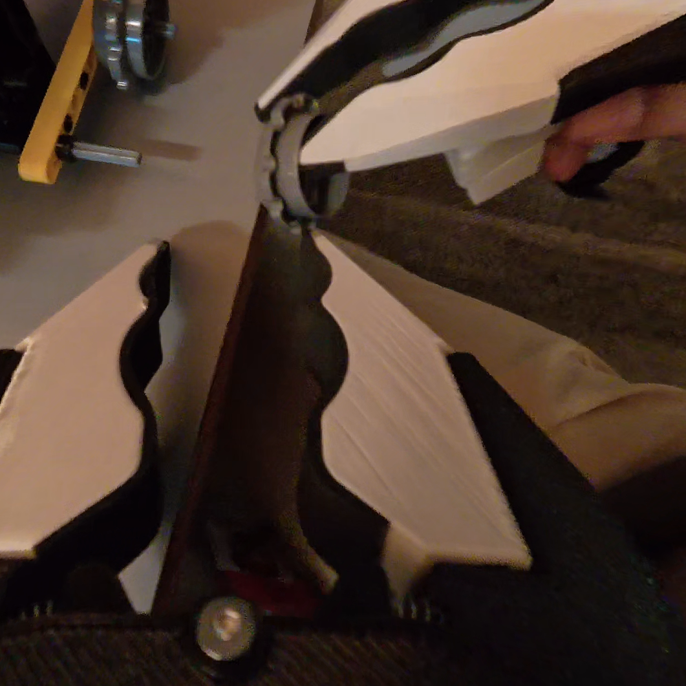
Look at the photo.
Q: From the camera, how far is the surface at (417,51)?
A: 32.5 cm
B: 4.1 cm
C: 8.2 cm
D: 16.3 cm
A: D
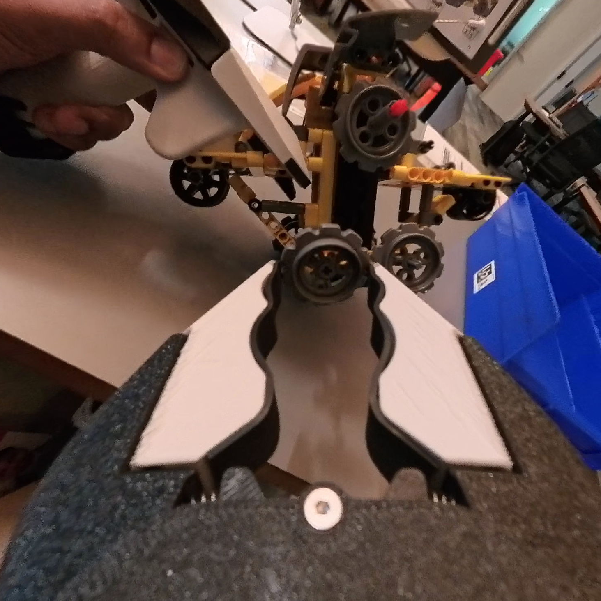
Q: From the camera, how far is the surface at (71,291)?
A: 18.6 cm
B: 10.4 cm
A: A
